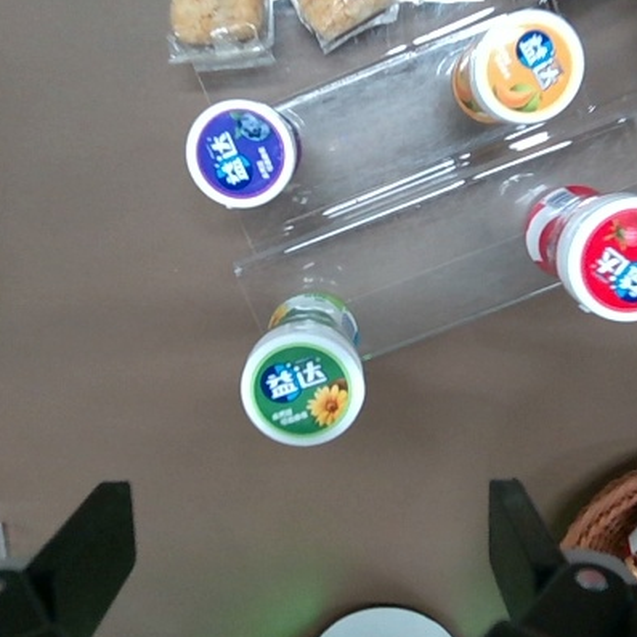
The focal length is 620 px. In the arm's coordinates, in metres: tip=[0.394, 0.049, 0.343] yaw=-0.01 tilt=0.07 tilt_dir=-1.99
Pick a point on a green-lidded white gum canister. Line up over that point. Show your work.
Green-lidded white gum canister: pixel (302, 387)
Spot straight below the gripper: (342, 343)
Offset right in the image: about -0.018 m
Offset up in the image: about -0.019 m
Image right, in the arm's axes = (cos(yaw), sin(yaw)) = (cos(-0.01), sin(-0.01)) = (1.000, -0.010)
Image up, in the arm's axes = (-sin(yaw), cos(yaw)) = (0.010, 1.000)
Move = offset right * image right + offset up * image up = -0.018 * (1.000, -0.010) + (-0.019) * (0.010, 1.000) = (-0.018, -0.019) m
New position = tip + move = (0.394, 0.049) + (-0.018, -0.019) = (0.376, 0.030) m
Distance to move = sqrt((-0.018)^2 + (-0.019)^2) = 0.026 m
Lined up before the move (within 0.02 m)? 0.026 >= 0.02, so no
